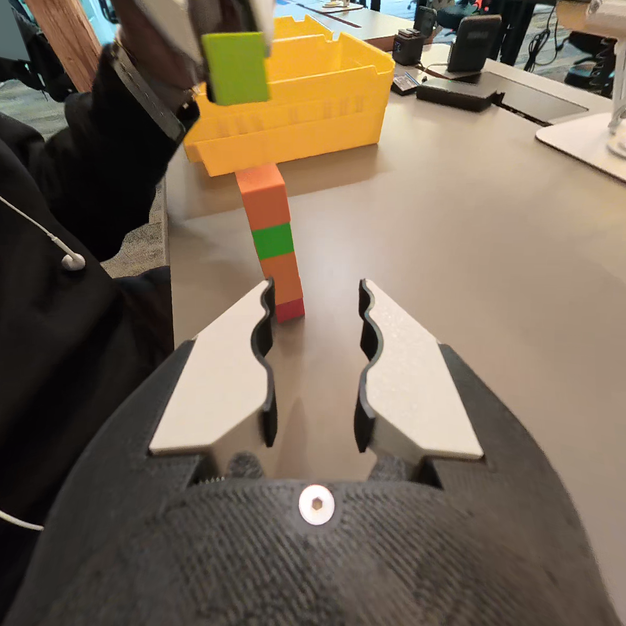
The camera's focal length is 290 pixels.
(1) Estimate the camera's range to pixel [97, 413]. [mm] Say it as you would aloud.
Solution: Two hundred twenty-eight millimetres
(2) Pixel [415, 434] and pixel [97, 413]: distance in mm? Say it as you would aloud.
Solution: Two hundred fifty-five millimetres
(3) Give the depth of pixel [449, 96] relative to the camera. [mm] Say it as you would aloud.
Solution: Five hundred five millimetres
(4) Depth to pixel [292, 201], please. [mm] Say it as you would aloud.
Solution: Three hundred sixty-eight millimetres
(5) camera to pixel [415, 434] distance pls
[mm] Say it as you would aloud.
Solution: Sixty-six millimetres
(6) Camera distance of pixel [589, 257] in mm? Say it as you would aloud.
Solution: Two hundred seventy-five millimetres
